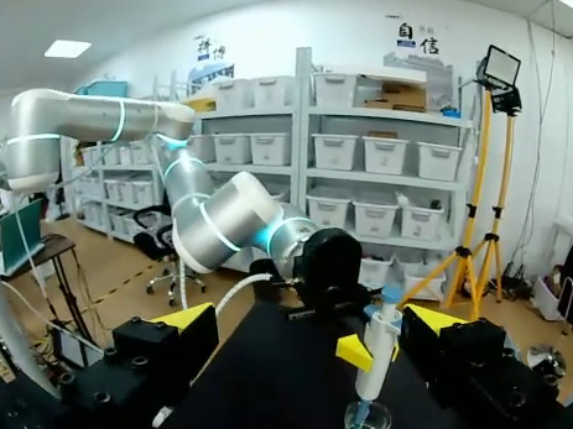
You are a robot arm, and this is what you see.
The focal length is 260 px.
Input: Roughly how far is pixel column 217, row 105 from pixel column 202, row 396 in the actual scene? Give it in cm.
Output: 192.1 centimetres.
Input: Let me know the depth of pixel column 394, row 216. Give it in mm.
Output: 1565 millimetres.
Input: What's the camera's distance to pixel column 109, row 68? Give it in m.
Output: 2.875 metres.
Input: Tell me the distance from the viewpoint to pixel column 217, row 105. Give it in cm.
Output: 185.2 centimetres.
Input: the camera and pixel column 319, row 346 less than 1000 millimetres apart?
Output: Yes.
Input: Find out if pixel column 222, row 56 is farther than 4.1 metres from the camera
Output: No.
